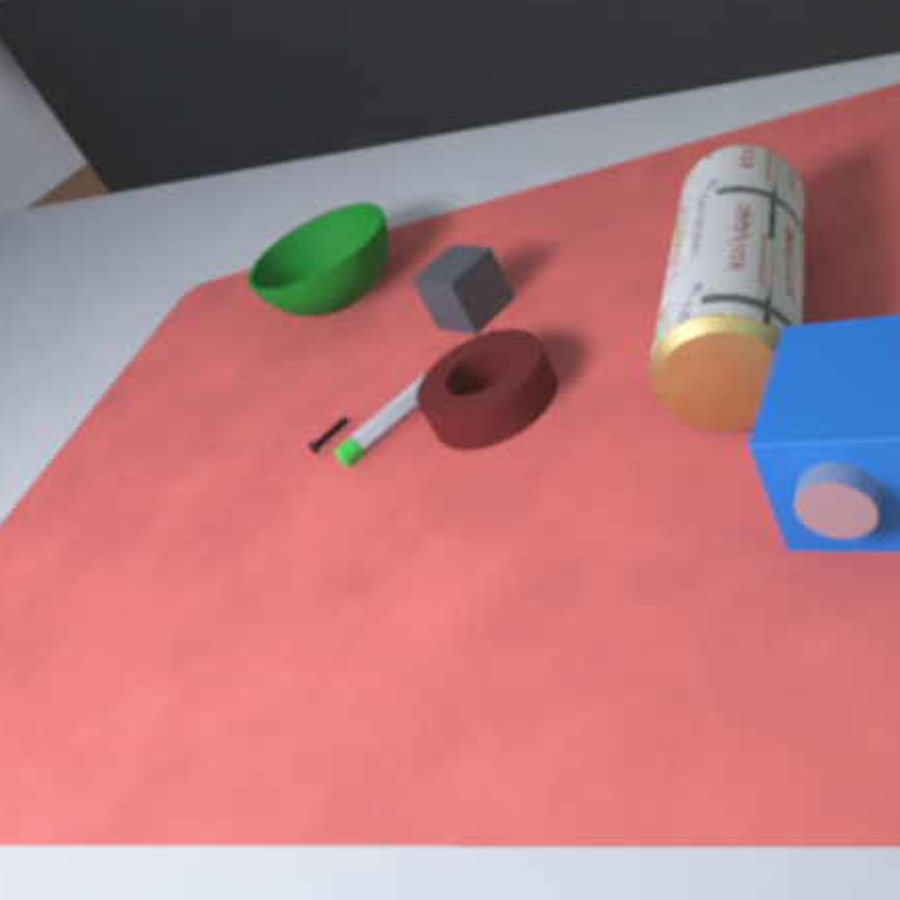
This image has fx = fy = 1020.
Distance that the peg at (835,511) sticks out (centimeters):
0.8
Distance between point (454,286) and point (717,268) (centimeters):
16.6
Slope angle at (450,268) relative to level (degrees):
1
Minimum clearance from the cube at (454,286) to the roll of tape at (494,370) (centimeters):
3.5
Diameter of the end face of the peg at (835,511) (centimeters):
2.3
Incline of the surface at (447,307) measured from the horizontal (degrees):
90
